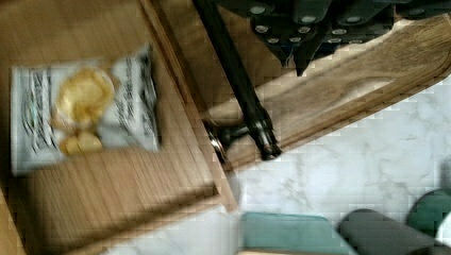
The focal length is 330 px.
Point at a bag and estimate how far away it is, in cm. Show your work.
Location: (84, 114)
Endpoints: (11, 121), (155, 98)
Apparent size = sqrt((155 - 11)^2 + (121 - 98)^2) = 146 px
Actual size ≈ 17.4 cm
Depth = focal length * actual size / apparent size = 330 * 17.4 / 146 = 39.3 cm
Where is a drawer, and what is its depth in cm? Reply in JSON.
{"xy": [116, 186], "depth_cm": 40.7}
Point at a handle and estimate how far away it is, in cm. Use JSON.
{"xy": [239, 80], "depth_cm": 34.9}
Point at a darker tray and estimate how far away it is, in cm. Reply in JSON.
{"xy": [361, 80], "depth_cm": 40.9}
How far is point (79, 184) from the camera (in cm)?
41.1
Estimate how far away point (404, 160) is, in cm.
41.3
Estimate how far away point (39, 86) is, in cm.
38.3
